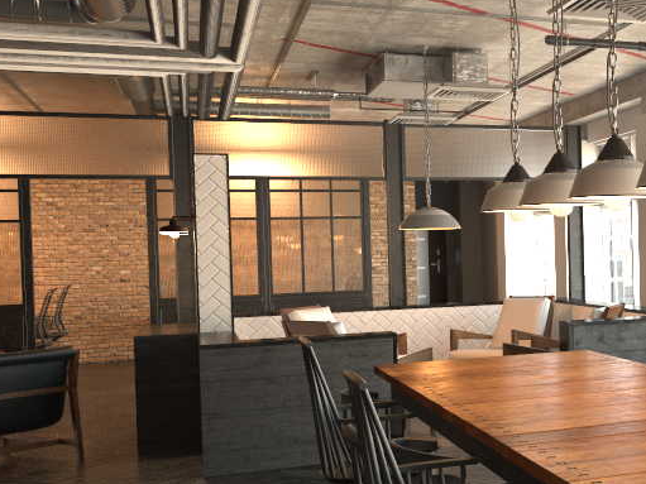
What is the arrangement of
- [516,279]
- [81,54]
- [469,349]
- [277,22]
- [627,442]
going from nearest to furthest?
[627,442], [81,54], [277,22], [469,349], [516,279]

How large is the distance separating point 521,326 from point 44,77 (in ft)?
16.7

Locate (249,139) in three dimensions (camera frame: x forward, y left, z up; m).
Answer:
(11.53, 0.66, 1.01)

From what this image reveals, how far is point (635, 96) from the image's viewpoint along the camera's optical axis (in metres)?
10.5

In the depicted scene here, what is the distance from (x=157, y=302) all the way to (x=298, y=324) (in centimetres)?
460

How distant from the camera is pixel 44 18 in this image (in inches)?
280

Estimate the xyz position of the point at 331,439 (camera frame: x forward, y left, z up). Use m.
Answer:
(4.52, -0.04, -0.79)

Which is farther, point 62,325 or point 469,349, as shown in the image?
point 62,325

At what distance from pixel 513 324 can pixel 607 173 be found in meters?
6.67

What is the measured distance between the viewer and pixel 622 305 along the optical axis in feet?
27.4

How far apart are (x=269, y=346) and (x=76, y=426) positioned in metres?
1.69

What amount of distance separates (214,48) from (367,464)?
4.86 meters

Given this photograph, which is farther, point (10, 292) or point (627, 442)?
point (10, 292)

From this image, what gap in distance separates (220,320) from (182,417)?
0.73m

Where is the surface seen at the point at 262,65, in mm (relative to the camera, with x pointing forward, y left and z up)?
(10570, 495, 1609)

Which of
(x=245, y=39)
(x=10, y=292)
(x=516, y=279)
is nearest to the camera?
(x=245, y=39)

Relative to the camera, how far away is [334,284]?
12638mm

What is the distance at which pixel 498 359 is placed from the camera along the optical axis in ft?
18.5

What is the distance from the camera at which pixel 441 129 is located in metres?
11.7

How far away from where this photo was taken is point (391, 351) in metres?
7.40

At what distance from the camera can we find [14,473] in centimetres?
805

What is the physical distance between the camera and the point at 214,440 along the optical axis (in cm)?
728

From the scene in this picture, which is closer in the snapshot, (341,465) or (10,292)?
(341,465)
